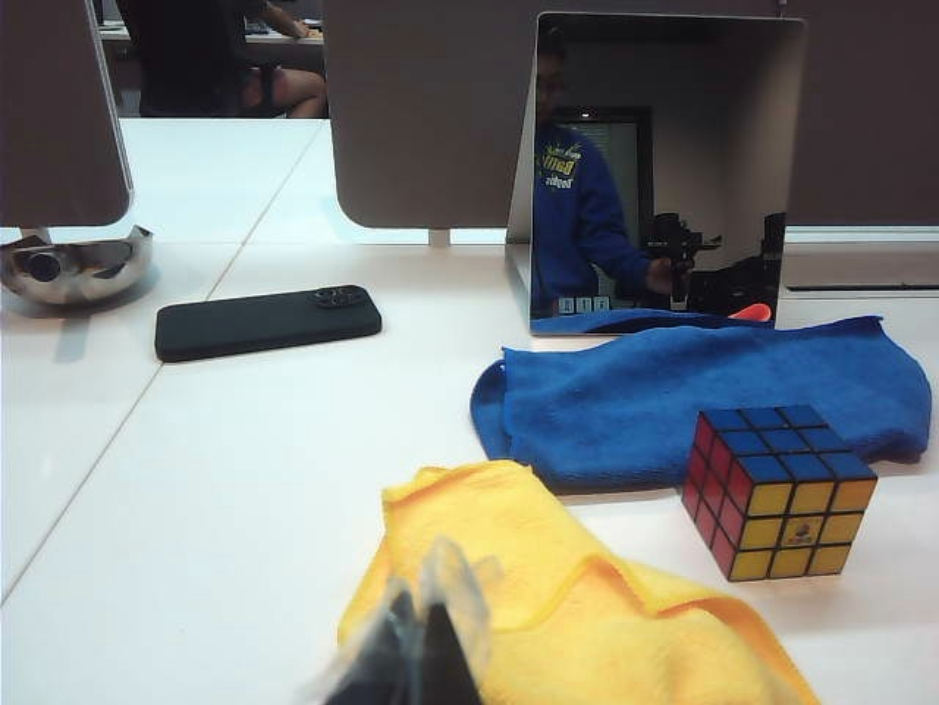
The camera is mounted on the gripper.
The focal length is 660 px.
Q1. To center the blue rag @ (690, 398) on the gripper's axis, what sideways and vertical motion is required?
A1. Right 0.142 m, then down 0.156 m.

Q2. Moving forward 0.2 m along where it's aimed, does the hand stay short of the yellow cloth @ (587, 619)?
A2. No.

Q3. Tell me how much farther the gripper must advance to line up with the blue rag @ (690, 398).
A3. 0.302 m.

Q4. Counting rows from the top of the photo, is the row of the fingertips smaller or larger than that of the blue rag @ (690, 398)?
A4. Larger.

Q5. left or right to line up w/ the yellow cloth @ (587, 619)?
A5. Right.

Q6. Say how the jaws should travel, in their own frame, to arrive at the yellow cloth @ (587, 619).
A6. Right 0.048 m, then down 0.130 m, then forward 0.108 m.

